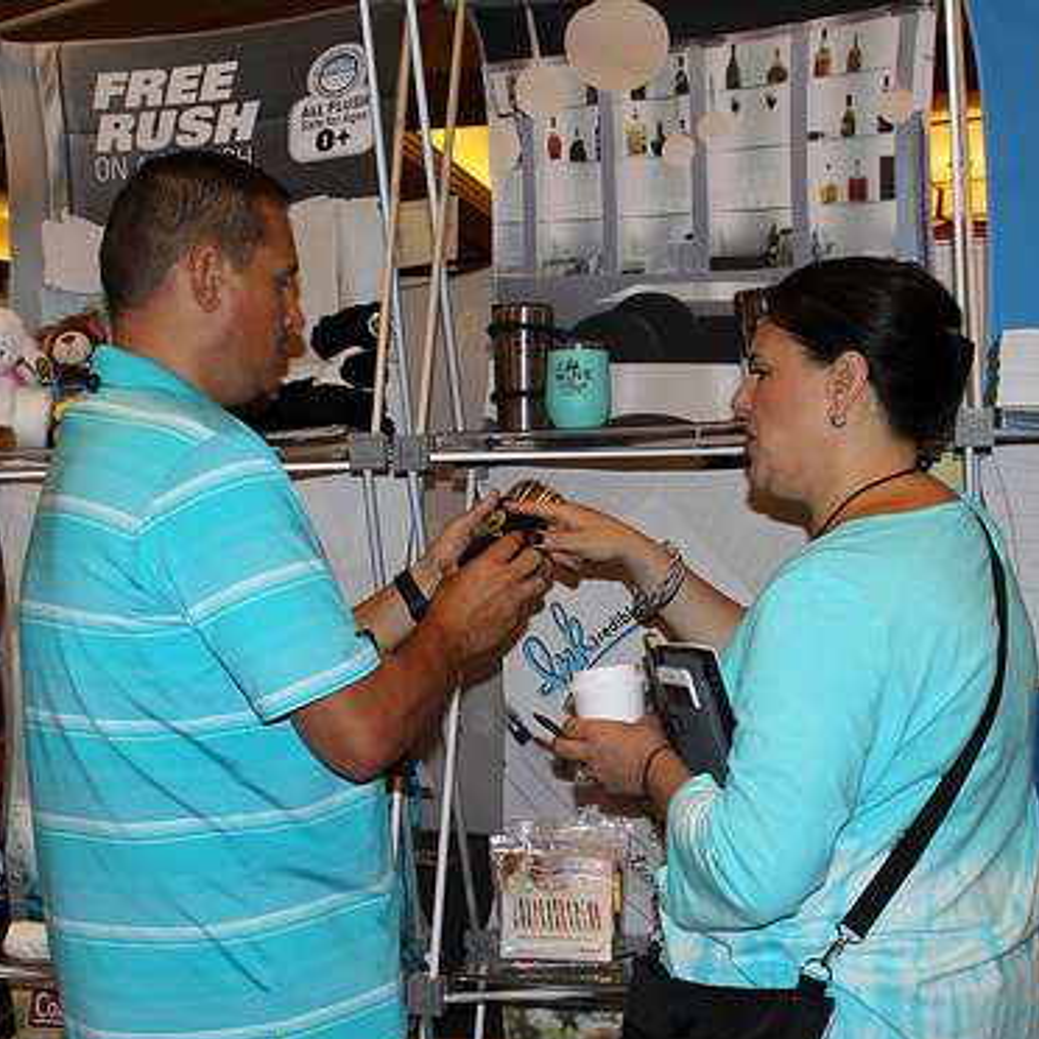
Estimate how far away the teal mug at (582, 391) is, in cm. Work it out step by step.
Edges: (577, 341), (577, 431)
Physical span parallel to the image plane ~ 14.6 cm
Span in pixels = 431 - 341 = 90 px
Focal length ~ 1340 px
Distance from the camera = focal length * physical span / span in pixels = 1340 * 14.6 / 90 = 217.4 cm
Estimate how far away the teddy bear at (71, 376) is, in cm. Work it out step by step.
Edges: (36, 331), (54, 444)
Physical span parallel to the image plane ~ 21.8 cm
Span in pixels = sqrt((54 - 36)**2 + (444 - 331)**2) = 114 px
Distance from the camera = focal length * physical span / span in pixels = 1340 * 21.8 / 114 = 256.2 cm
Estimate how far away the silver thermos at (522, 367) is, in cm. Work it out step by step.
Edges: (522, 302), (522, 432)
Physical span parallel to the image plane ~ 22.1 cm
Span in pixels = 432 - 302 = 130 px
Distance from the camera = focal length * physical span / span in pixels = 1340 * 22.1 / 130 = 227.8 cm
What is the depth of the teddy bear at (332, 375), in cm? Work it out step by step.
Edges: (235, 412), (372, 411)
Physical span parallel to the image plane ~ 24.7 cm
Span in pixels = sqrt((372 - 235)**2 + (412 - 411)**2) = 137 px
Distance from the camera = focal length * physical span / span in pixels = 1340 * 24.7 / 137 = 241.6 cm
